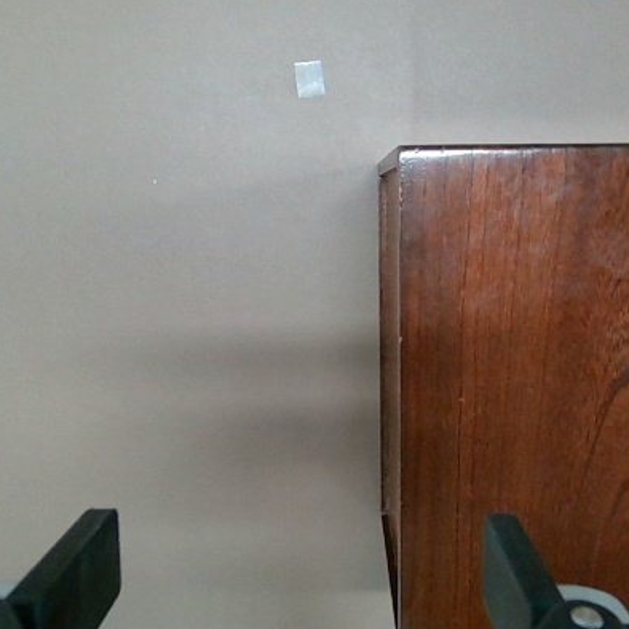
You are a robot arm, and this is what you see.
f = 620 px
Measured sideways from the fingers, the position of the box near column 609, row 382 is 0.173 metres to the right.
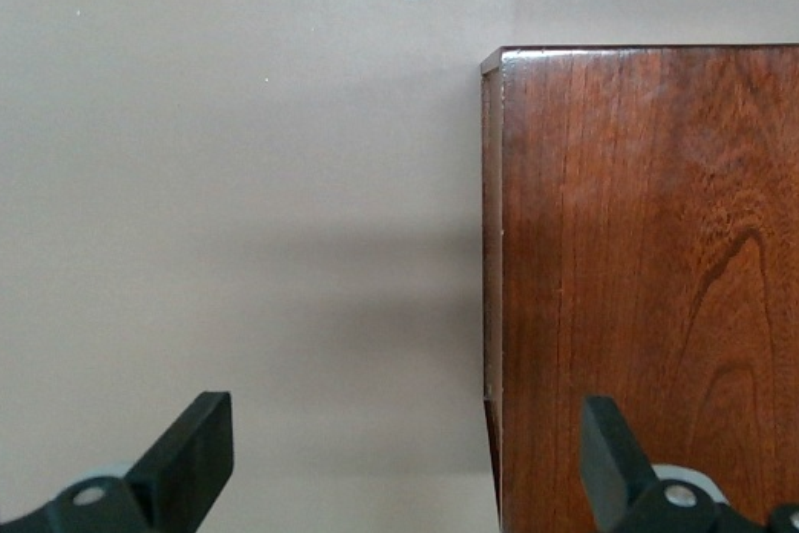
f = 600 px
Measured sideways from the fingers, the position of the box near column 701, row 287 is 0.173 metres to the right.
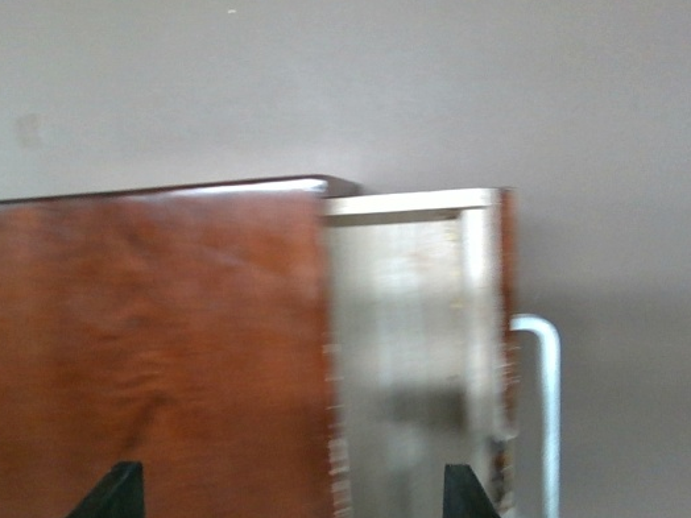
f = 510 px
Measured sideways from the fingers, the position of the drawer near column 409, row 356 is 0.064 metres to the right.
